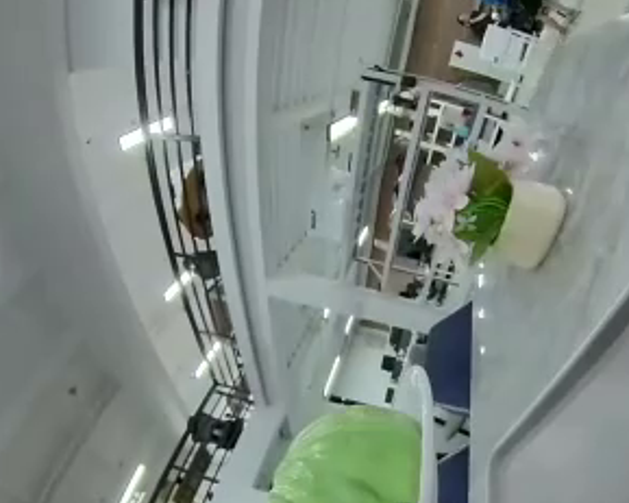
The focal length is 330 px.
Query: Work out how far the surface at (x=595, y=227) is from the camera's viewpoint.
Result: 26.7 centimetres.
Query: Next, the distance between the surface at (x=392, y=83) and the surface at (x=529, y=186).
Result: 216.9 centimetres.
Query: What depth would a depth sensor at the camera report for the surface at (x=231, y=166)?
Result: 296.8 centimetres.
